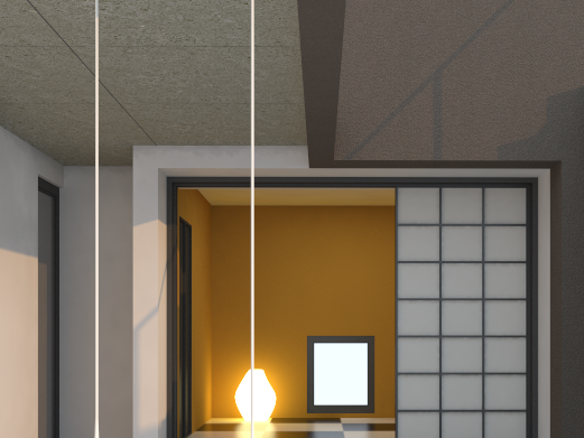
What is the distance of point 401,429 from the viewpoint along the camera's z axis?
6.77 m

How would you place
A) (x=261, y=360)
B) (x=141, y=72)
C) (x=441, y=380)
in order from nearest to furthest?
(x=141, y=72), (x=441, y=380), (x=261, y=360)

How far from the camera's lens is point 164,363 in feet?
21.8

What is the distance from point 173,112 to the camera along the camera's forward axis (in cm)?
558

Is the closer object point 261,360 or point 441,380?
point 441,380

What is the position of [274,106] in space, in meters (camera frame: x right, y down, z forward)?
(-0.09, -0.59, 5.42)

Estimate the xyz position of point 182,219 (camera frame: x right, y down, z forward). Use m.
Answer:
(-0.84, 0.01, 7.64)

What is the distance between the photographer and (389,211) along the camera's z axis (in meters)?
9.65

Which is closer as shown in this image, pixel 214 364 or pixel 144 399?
pixel 144 399

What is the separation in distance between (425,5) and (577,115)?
3.84 feet

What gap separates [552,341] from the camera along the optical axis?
248 inches

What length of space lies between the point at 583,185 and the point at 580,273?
55 centimetres

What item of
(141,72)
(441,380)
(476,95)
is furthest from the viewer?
(441,380)

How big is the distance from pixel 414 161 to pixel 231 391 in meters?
4.07

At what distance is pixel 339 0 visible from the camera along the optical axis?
3.25 meters

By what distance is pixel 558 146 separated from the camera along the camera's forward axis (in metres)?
6.18

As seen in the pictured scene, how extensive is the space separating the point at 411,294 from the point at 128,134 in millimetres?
2209

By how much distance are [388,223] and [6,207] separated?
4.48 m

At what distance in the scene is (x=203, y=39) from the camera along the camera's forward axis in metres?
4.21

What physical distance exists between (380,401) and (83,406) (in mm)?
3300

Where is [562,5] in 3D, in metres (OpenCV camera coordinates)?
(1.68, -1.32, 6.27)

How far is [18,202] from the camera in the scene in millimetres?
6274

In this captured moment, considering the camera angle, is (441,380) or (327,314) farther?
(327,314)
